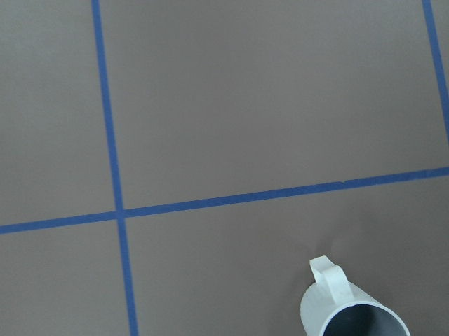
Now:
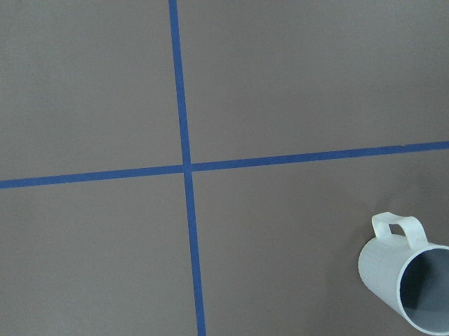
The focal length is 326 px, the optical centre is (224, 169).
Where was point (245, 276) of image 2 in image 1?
[182, 325]
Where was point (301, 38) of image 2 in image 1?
[232, 76]
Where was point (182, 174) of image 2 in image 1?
[115, 221]
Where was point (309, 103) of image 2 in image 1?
[243, 142]
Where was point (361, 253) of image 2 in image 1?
[302, 299]
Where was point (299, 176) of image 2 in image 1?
[234, 219]
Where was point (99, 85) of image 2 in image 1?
[31, 134]
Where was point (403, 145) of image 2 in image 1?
[343, 182]
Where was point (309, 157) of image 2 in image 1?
[244, 198]
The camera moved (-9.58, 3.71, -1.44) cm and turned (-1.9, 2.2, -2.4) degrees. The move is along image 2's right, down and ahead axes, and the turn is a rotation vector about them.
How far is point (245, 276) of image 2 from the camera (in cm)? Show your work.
In image 1: (182, 325)
Lens distortion: small
Without the rotation = (182, 325) rotated by (1.9, -2.2, 2.4) degrees = (164, 311)
Disparity in x = 164 - 245 = -81 px
Pixels from centre = 164 - 224 = -60 px
Depth = (focal length * move right - pixels from centre * move ahead) / disparity = (326 * (-9.58) - (-60) * (-1.44)) / (-81) = (-3123.08 - 86.4) / (-81) = -3209.48 / (-81) = 39.6 cm
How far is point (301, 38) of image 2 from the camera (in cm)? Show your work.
In image 1: (232, 76)
Lens distortion: small
Without the rotation = (232, 76) rotated by (1.9, -2.2, 2.4) degrees = (224, 64)
Disparity in x = 224 - 301 = -77 px
Pixels from centre = 224 - 224 = 0 px
Depth = (focal length * move right - pixels from centre * move ahead) / disparity = (326 * (-9.58) - 0 * (-1.44)) / (-77) = (-3123.08 - 0) / (-77) = -3123.08 / (-77) = 40.6 cm
